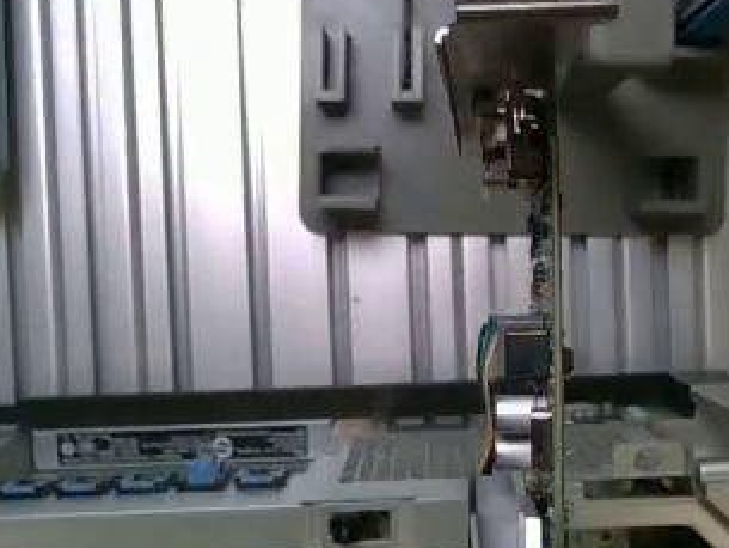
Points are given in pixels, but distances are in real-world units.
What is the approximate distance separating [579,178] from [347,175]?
4.44 inches

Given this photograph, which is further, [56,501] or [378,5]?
[378,5]

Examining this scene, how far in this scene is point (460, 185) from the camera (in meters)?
0.457

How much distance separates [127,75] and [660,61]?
0.878 feet

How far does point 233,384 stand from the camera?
0.467 m

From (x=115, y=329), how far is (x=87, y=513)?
0.579 feet

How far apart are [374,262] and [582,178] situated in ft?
0.360

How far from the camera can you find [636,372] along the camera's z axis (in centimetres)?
45.8

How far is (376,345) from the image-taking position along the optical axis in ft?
1.527

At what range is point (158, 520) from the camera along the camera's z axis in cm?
30.0

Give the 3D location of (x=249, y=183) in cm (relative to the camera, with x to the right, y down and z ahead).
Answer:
(-5.5, -4.4, 46.7)

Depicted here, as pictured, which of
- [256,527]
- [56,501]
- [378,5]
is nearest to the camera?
[256,527]

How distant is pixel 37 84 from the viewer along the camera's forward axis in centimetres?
47.2

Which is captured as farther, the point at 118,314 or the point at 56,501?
the point at 118,314

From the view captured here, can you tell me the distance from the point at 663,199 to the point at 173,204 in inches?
9.32

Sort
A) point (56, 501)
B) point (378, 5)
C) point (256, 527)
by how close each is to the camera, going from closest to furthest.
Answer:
point (256, 527)
point (56, 501)
point (378, 5)

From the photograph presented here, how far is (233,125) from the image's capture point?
1.534ft

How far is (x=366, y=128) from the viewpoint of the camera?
457 mm

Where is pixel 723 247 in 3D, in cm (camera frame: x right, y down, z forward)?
(17.9, -1.3, 45.6)

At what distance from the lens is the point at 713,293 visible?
457 millimetres

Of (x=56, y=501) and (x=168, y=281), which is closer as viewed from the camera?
(x=56, y=501)

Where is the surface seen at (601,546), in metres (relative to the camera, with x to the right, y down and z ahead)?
(0.113, 0.130, 0.440)

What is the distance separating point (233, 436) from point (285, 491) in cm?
13.9
